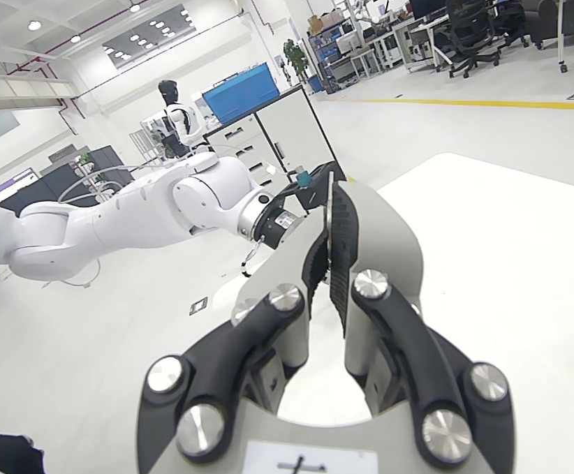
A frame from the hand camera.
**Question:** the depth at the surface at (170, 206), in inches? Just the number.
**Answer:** 19.2

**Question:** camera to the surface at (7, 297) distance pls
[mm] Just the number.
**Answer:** 4564

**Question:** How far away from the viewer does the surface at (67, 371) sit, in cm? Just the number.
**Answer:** 260.8

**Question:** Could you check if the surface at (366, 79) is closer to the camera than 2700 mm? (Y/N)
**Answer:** N

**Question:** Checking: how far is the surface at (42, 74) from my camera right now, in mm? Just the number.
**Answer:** 5898

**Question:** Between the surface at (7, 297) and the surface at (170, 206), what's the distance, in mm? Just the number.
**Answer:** 5465

